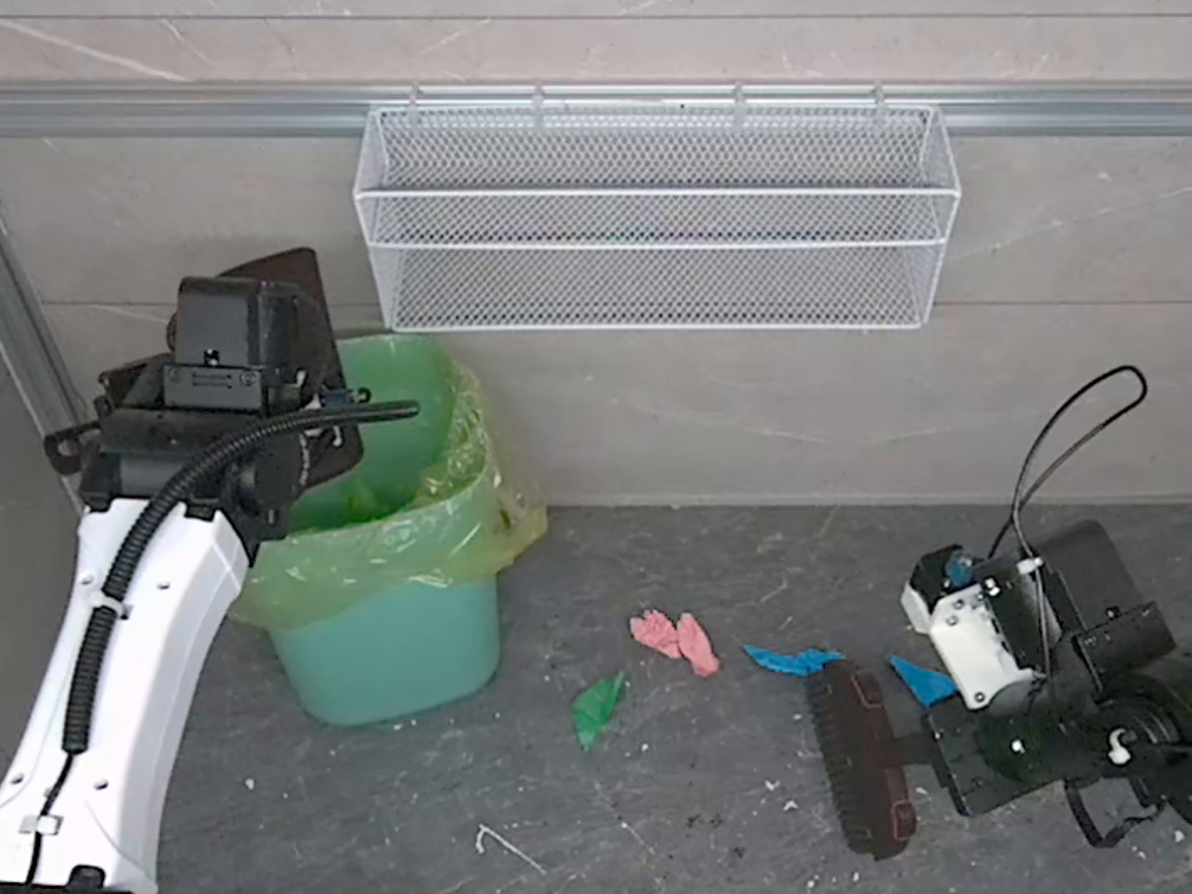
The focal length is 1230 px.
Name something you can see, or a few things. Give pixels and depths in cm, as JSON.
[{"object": "white wire mesh basket", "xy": [462, 238], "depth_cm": 95.5}]
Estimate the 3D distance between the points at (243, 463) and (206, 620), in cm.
7.6
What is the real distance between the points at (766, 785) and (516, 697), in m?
0.235
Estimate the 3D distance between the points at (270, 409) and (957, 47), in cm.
60.2
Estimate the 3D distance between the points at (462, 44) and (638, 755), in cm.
57.6
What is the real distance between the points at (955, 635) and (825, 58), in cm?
47.8
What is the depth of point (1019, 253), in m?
1.047
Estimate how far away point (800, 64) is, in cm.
92.3
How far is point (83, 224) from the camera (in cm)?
102.4
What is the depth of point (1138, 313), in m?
1.097
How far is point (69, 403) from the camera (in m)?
1.146
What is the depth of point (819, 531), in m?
1.220
